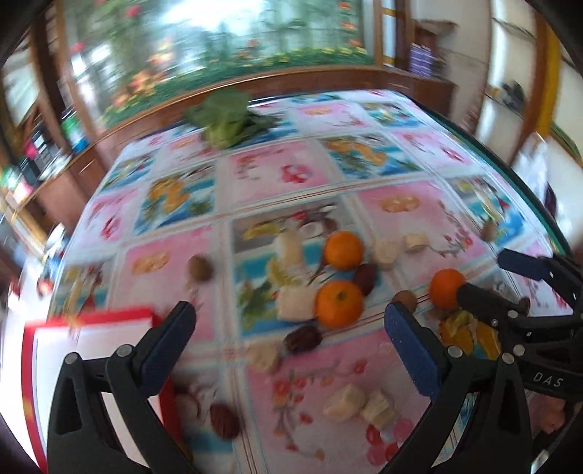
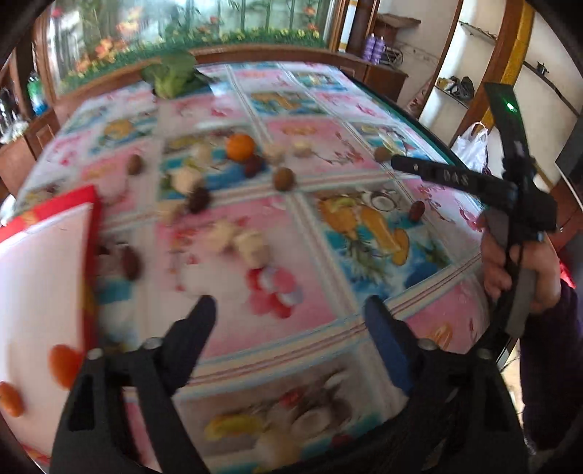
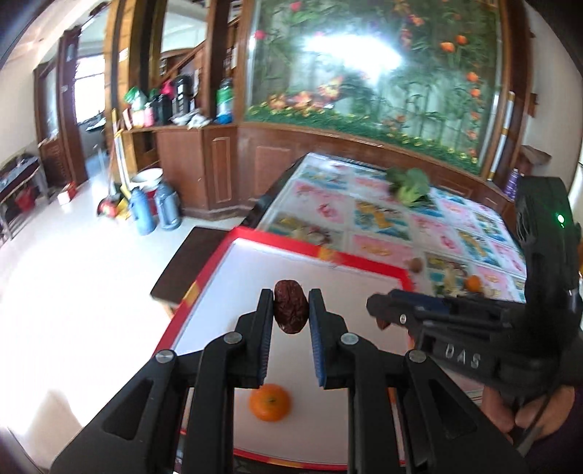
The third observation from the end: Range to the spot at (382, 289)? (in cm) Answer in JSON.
{"result_cm": 17.2}
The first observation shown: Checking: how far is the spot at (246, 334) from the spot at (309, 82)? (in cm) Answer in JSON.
{"result_cm": 127.1}
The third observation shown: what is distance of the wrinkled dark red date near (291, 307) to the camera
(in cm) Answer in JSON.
{"result_cm": 10.7}
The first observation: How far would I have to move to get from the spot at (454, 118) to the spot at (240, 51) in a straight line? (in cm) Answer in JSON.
{"result_cm": 146.0}
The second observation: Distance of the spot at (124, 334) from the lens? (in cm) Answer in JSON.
{"result_cm": 11.9}
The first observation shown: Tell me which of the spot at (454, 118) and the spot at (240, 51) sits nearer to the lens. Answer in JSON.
{"result": "spot at (240, 51)"}
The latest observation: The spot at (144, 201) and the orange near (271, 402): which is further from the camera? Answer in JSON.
{"result": "spot at (144, 201)"}
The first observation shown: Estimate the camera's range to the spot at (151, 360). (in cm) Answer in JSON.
{"result_cm": 6.1}
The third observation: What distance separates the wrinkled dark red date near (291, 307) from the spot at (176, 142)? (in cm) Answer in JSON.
{"result_cm": 155.5}
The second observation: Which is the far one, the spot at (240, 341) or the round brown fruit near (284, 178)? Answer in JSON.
{"result": "round brown fruit near (284, 178)"}
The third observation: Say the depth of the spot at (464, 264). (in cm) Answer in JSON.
{"result_cm": 35.7}
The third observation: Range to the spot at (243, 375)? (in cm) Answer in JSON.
{"result_cm": 6.3}
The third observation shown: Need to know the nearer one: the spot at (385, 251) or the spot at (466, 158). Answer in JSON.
{"result": "spot at (385, 251)"}
